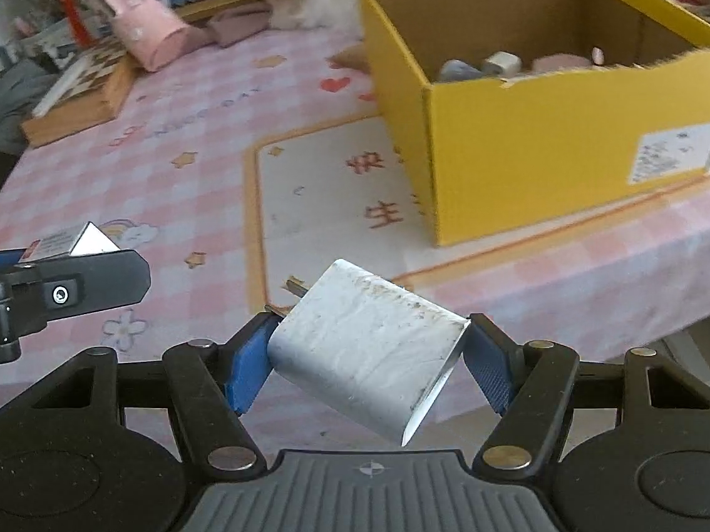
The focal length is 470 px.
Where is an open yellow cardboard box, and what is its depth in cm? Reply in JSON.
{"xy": [541, 132], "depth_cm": 25.2}
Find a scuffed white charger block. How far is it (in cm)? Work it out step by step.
Pixel: (367, 355)
Endpoints: (332, 408), (398, 286)
Span in pixels = √((398 − 332)² + (408 − 286)²) = 139 px
Real span ≈ 3.7 cm
Distance from the camera = focal length × real span ÷ span in pixels = 470 × 3.7 ÷ 139 = 12.5 cm
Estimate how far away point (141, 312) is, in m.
0.30
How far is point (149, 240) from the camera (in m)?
0.35
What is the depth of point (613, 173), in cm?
28.6
